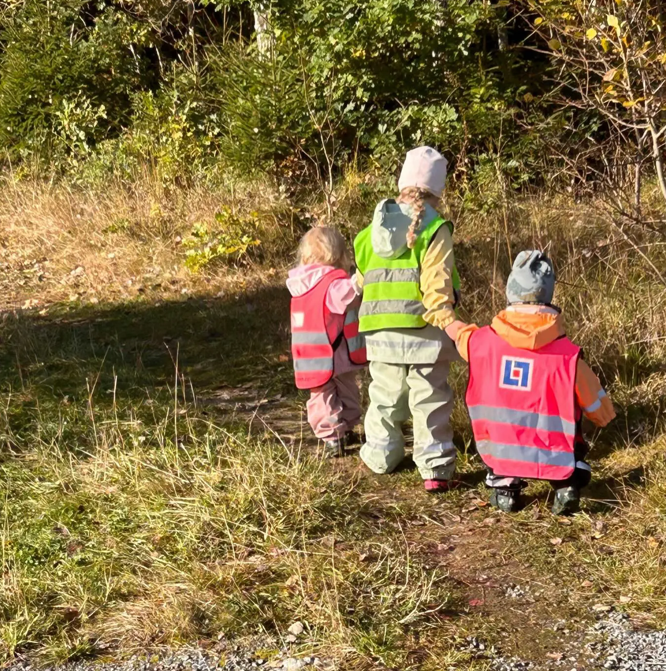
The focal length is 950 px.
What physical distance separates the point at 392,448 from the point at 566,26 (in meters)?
3.11

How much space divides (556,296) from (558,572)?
287cm

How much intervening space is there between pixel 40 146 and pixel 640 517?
1090 centimetres

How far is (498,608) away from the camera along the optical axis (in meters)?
3.91

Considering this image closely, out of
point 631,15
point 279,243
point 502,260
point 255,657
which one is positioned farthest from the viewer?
point 279,243

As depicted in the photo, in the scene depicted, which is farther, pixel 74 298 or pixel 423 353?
pixel 74 298

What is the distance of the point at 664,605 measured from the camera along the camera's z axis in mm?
3744

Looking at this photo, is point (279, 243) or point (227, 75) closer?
point (279, 243)

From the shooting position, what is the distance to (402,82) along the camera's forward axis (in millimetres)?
10520

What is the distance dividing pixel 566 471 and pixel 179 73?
10.4 meters

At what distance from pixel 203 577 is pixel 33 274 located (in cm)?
683

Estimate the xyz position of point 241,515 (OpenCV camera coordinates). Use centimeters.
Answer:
(-43, 83, 441)

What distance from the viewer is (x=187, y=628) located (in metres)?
3.77

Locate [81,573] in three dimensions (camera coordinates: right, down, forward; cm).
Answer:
(-111, 105, 420)

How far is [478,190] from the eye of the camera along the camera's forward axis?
999 centimetres

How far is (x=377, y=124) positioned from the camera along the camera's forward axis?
1059 centimetres

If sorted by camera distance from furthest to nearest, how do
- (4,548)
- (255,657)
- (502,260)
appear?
(502,260) > (4,548) > (255,657)

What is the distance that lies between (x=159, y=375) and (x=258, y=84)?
4761 mm

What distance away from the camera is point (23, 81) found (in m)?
13.5

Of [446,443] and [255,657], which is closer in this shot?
[255,657]

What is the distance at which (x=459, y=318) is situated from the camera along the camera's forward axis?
6631 millimetres

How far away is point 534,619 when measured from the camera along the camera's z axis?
12.5ft

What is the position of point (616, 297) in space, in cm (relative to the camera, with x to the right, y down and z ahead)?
(195, -26, 652)
